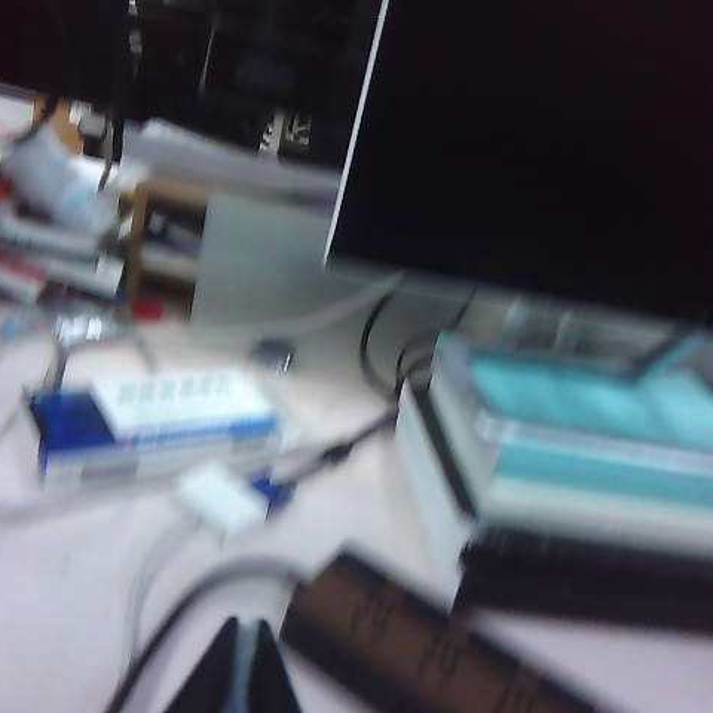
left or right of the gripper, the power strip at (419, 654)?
right

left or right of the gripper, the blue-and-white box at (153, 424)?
left

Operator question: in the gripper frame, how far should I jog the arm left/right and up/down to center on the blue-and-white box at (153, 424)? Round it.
left 0.12m and down 0.22m

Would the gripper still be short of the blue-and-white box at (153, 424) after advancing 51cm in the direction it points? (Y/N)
N

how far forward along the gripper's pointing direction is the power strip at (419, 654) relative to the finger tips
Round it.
roughly 0.18m

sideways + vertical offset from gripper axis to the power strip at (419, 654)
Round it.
right 0.07m and down 0.24m

